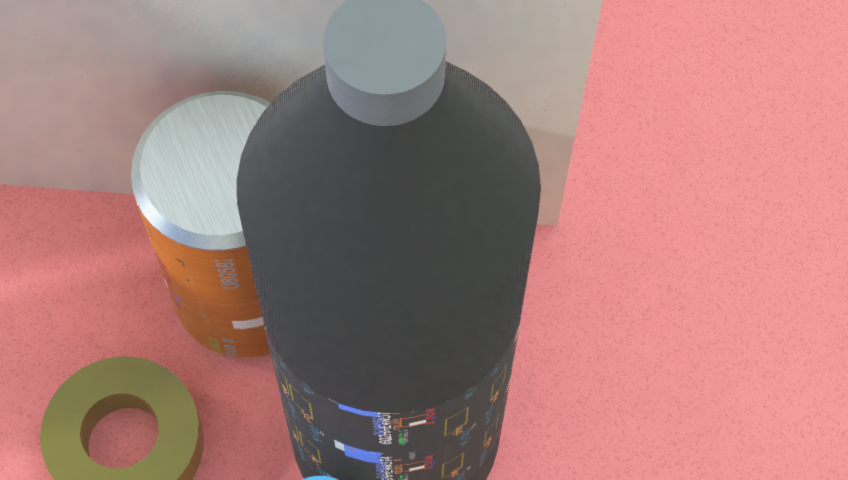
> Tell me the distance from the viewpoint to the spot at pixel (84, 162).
About 69 cm.
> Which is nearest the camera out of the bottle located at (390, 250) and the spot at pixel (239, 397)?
The bottle located at (390, 250).
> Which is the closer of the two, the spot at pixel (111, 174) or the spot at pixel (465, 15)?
The spot at pixel (465, 15).
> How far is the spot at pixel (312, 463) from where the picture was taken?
About 61 cm.
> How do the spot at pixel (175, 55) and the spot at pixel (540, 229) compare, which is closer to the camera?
The spot at pixel (175, 55).
